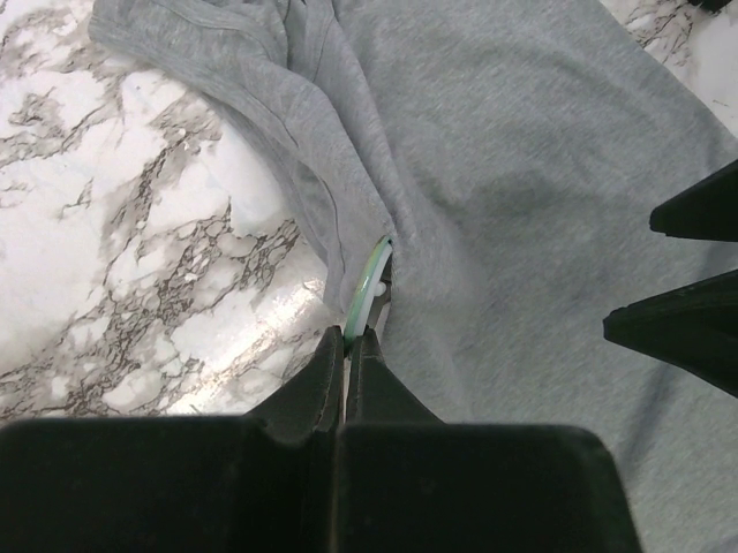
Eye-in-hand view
Q1. Depth estimate for the brooch at (370, 277), please. Answer in cm. Just the number.
A1. 13.6

Q2. How far is the spot at (578, 358) from where the picture was taken? Answer in cm. Just the number.
A2. 30.3

Q3. Tell me whether the spot at (140, 480) is closer to the camera than the spot at (246, 315).
A3. Yes

Q4. Tell me the distance from the viewpoint to the spot at (249, 21). Answer in cm. Just the number.
A4. 26.9

Q5. If I'm looking through this camera, how far away is the spot at (573, 44)? Answer in cm. Just the number.
A5. 30.2

